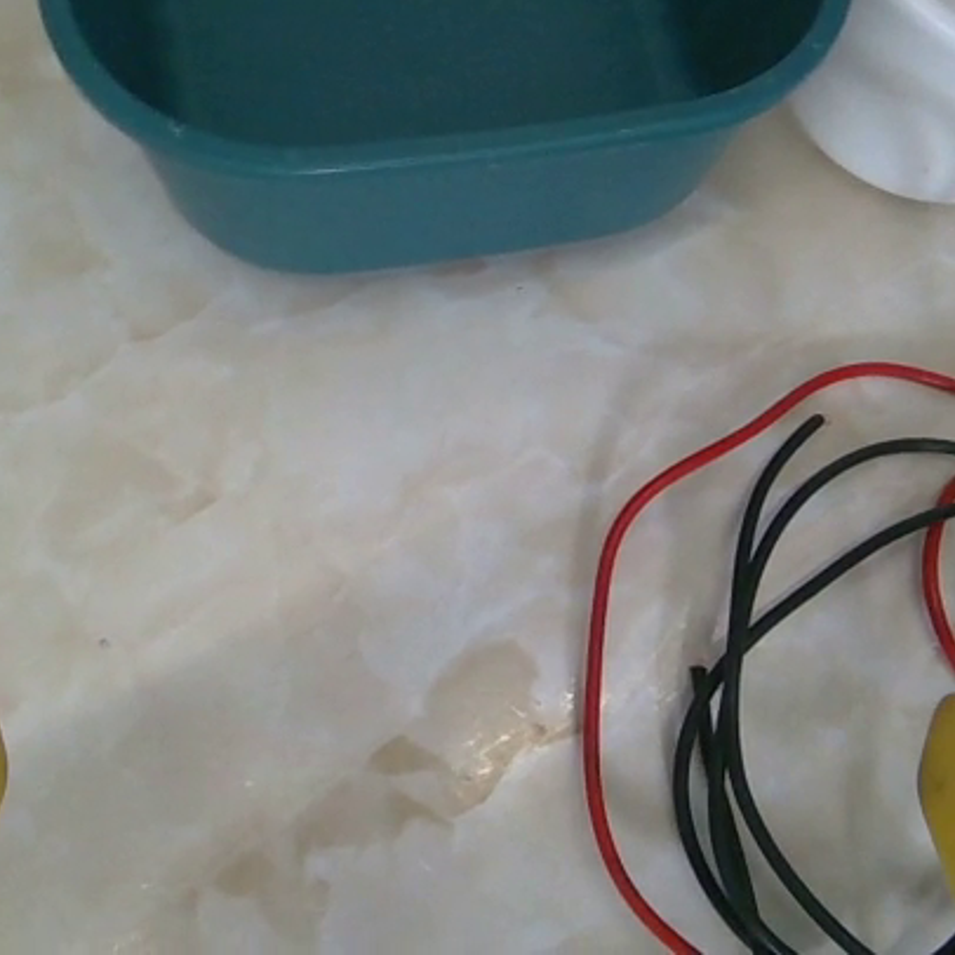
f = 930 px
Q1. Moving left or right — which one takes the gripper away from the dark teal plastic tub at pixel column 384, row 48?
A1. right

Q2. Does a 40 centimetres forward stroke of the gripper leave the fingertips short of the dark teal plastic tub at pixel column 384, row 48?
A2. no

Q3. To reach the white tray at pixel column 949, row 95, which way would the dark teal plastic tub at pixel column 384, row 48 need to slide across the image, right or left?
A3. right

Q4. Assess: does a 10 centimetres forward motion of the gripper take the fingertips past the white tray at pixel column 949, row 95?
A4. no

